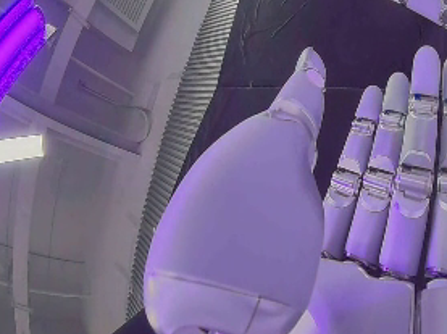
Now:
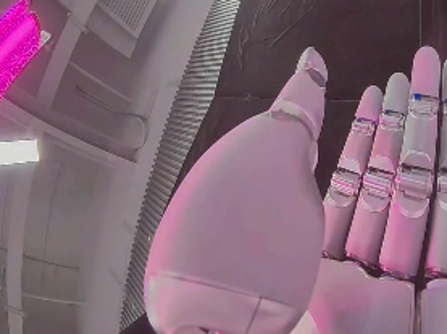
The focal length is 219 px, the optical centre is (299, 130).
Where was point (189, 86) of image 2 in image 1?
[192, 77]
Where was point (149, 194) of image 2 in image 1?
[153, 185]
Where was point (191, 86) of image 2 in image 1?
[193, 77]
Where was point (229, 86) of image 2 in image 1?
[232, 76]
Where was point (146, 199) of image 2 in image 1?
[150, 190]
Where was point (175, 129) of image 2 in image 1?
[178, 121]
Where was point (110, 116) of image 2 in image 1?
[113, 110]
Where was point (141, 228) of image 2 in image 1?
[146, 219]
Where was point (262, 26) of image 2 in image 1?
[263, 16]
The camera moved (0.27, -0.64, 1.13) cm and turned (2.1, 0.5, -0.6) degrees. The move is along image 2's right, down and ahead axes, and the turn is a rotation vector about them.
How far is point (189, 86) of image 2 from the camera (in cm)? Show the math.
Same point in image 1: (192, 77)
Lens distortion: too large to triangulate
Depth by eye ≈ 137.1 cm
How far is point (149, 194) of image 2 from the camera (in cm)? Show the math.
Same point in image 1: (153, 185)
Lens distortion: too large to triangulate
Depth by eye ≈ 126.1 cm
